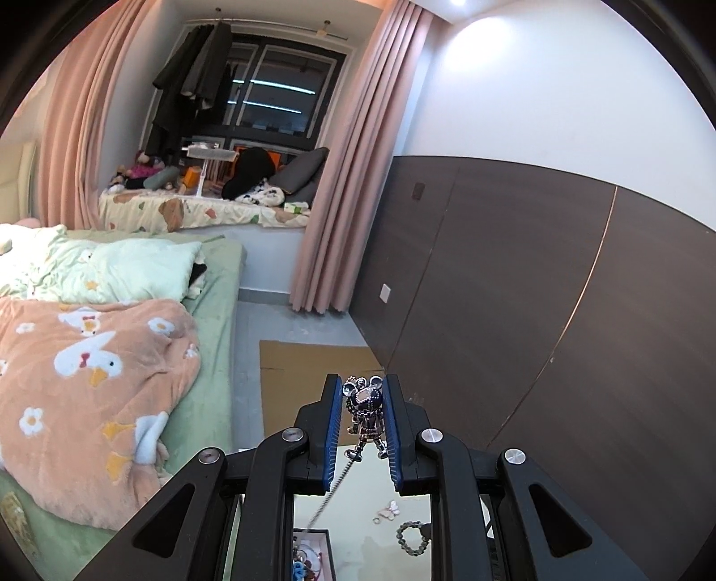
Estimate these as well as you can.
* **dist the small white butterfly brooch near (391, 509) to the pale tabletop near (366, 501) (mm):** 47
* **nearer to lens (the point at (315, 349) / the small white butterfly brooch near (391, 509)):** small white butterfly brooch near (391, 509)
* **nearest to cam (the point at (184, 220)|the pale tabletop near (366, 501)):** pale tabletop near (366, 501)
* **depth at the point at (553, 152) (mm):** 659
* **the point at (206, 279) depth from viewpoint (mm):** 956
